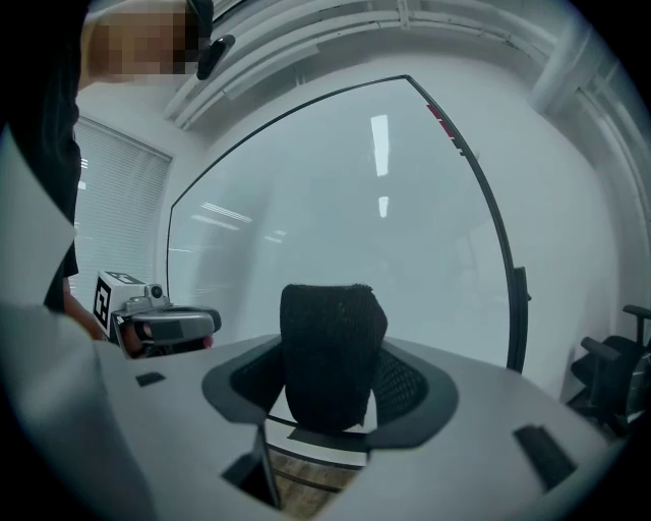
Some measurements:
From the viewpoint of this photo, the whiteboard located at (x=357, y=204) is 28.3 centimetres away.
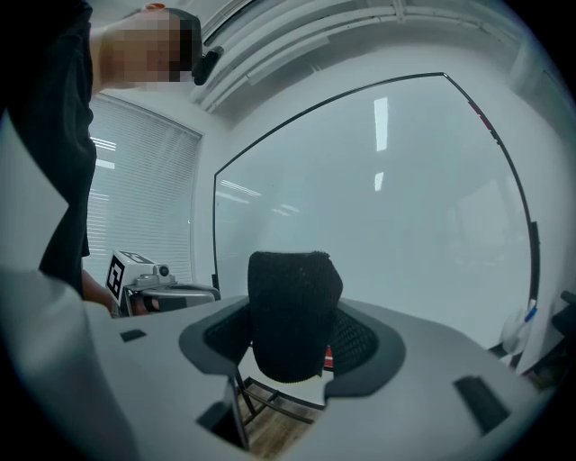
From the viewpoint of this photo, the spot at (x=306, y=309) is 7.1 centimetres away.
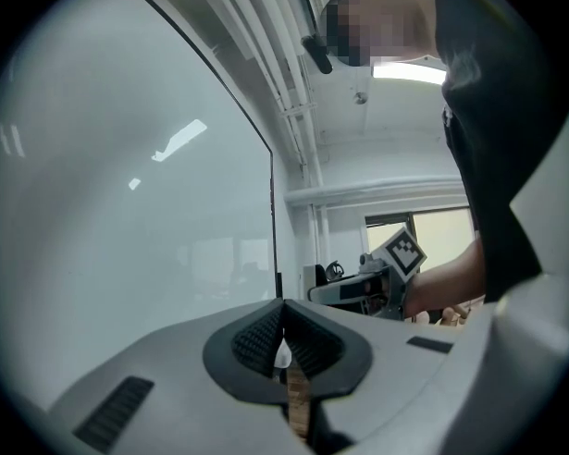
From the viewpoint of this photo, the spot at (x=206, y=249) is 24.5 centimetres away.
